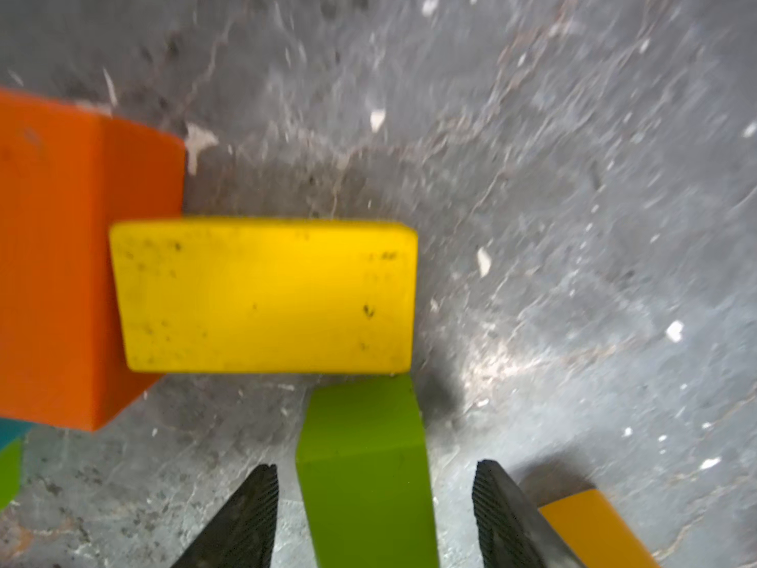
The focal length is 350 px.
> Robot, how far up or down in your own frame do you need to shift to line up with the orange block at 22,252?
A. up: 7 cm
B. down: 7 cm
A
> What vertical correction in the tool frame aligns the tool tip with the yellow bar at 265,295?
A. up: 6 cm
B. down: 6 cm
A
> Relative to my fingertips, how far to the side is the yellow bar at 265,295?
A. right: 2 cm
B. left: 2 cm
B
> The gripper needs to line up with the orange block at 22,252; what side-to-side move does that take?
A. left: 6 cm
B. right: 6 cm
A
